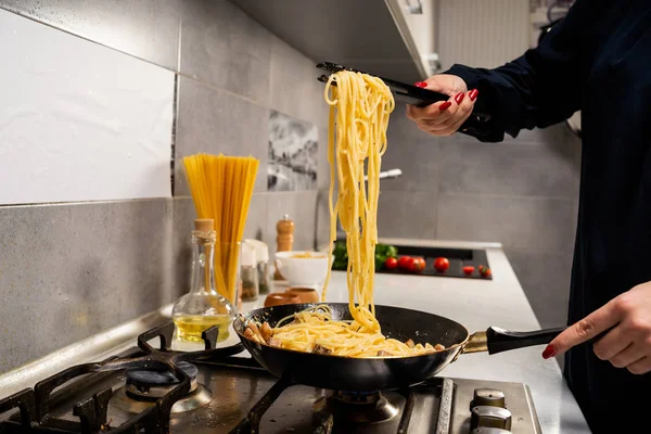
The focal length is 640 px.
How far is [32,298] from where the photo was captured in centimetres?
99

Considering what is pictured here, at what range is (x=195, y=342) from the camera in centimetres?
120

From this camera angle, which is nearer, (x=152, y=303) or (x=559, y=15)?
(x=152, y=303)

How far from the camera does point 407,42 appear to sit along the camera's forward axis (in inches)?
83.0

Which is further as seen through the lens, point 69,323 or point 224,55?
point 224,55

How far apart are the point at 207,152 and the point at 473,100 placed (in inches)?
26.0

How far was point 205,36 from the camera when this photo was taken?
61.4 inches

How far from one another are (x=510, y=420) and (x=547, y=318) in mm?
3003

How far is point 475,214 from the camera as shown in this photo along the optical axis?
11.8 ft

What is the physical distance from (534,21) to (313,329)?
117 inches

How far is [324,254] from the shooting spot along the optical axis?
197cm

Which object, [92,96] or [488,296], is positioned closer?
[92,96]

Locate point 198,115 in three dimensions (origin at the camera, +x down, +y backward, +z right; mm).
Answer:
(-242, -1531, -304)

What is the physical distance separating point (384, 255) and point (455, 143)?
52.9 inches

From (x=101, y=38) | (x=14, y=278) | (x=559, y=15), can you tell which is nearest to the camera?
(x=14, y=278)

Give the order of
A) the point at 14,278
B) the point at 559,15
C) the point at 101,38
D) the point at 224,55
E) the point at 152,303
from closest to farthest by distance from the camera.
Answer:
the point at 14,278
the point at 101,38
the point at 152,303
the point at 224,55
the point at 559,15

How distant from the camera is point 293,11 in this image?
1763 millimetres

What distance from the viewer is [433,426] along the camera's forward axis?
0.85 metres

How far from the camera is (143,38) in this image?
126 centimetres

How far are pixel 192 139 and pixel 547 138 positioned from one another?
2.52 meters

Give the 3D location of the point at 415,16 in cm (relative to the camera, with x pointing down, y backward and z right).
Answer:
(-68, -217, 30)

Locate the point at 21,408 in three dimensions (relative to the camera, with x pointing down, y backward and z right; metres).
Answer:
(0.22, -0.75, -0.35)

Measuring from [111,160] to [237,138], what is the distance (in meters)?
0.66
